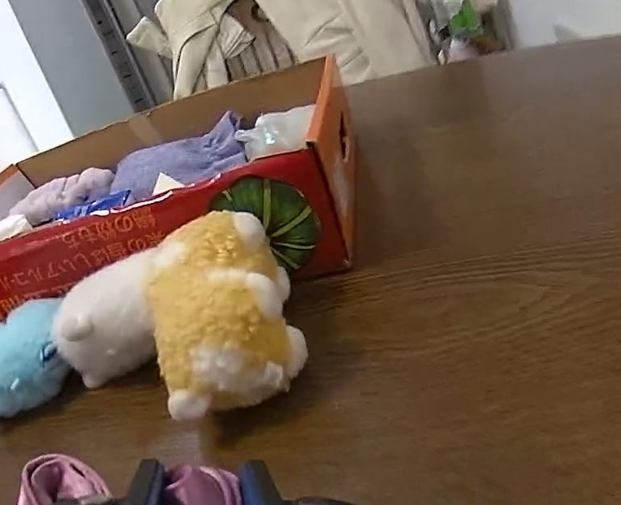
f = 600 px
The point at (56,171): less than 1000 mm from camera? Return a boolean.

true

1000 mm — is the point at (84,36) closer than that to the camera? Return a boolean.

false

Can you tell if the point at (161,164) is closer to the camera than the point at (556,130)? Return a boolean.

false

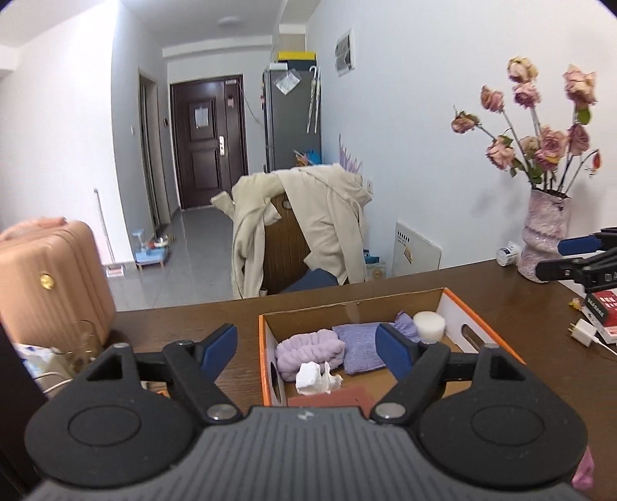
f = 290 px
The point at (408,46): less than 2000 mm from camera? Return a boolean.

true

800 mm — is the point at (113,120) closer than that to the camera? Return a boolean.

false

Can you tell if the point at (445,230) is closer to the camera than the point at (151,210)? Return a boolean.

true

